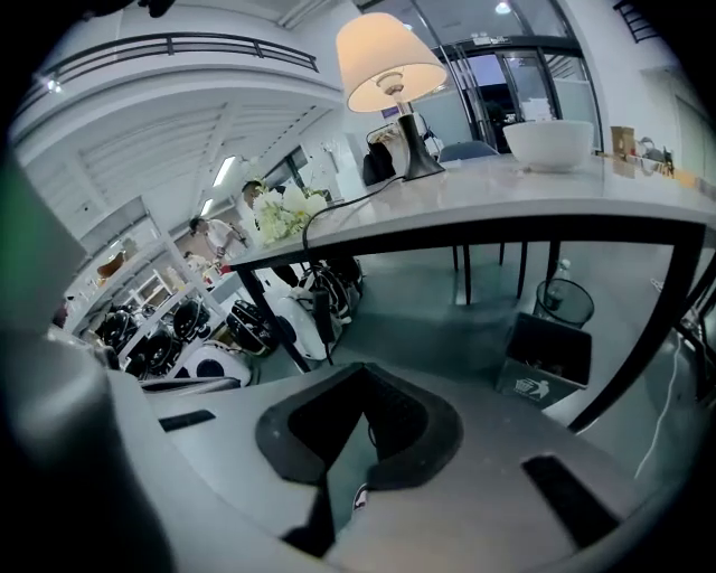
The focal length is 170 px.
**Question:** So how far away from us is the table at (503,214) in this picture?
(A) 7.7 cm
(B) 13.4 cm
**Answer:** (A) 7.7 cm

**Question:** From the camera, how far is pixel (294,300)?
(A) 51.4 cm
(B) 85.8 cm
(C) 30.8 cm
(D) 143.4 cm
**Answer:** (B) 85.8 cm

**Question:** Is the separation between pixel (421,184) and the camera under 10 cm?
(A) No
(B) Yes
**Answer:** (A) No

**Question:** Given pixel (248,303) and pixel (317,142), return the one farther from the camera.
(A) pixel (317,142)
(B) pixel (248,303)
**Answer:** (A) pixel (317,142)

**Question:** Pixel (317,142) and the table at (503,214): distance?
(A) 1263.6 cm
(B) 429.2 cm
(C) 881.6 cm
(D) 615.1 cm
**Answer:** (B) 429.2 cm

**Question:** How distant is pixel (421,184) from pixel (294,300)?
(A) 81.3 cm
(B) 37.7 cm
(C) 175.2 cm
**Answer:** (A) 81.3 cm

